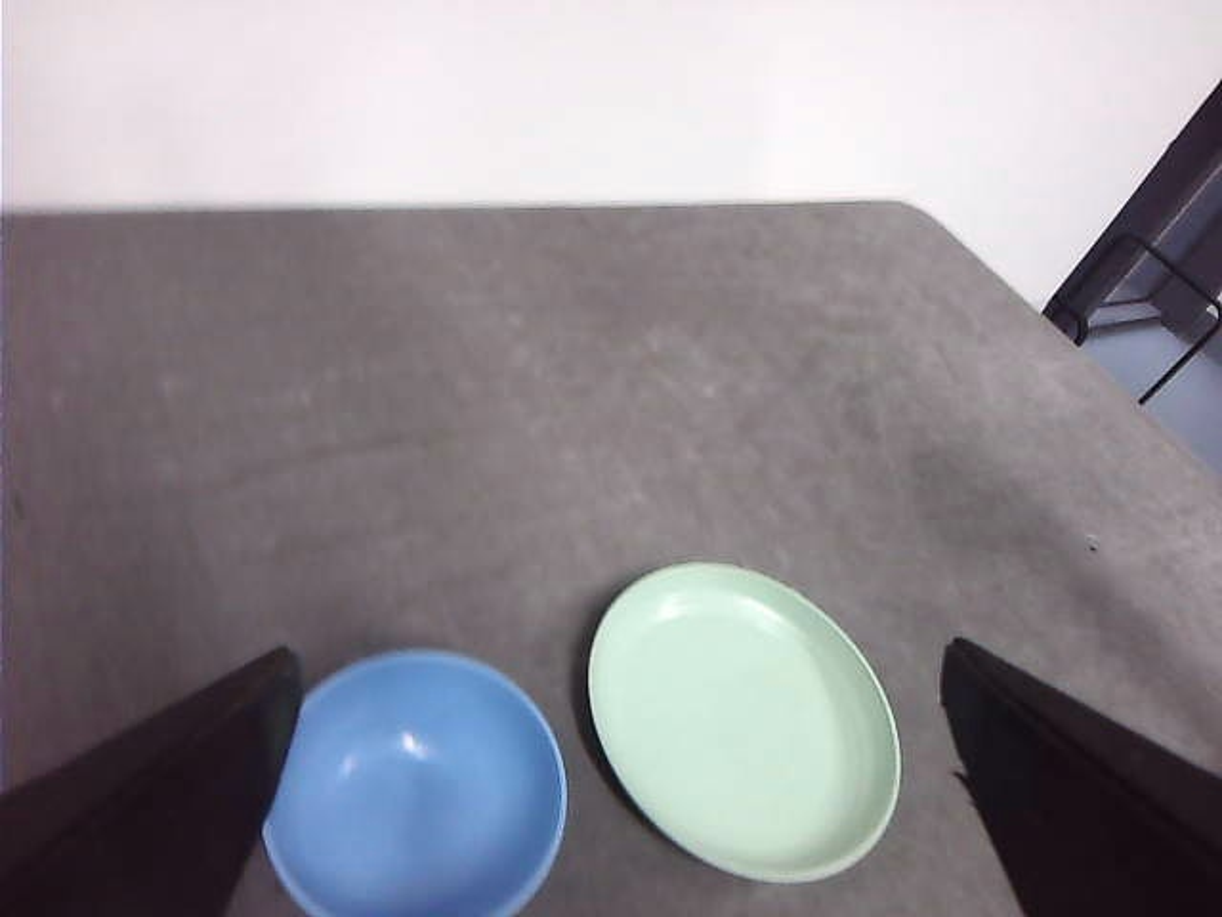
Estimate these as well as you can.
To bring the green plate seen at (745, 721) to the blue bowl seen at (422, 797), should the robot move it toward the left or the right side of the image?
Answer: left
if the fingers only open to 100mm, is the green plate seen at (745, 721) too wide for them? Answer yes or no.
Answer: yes
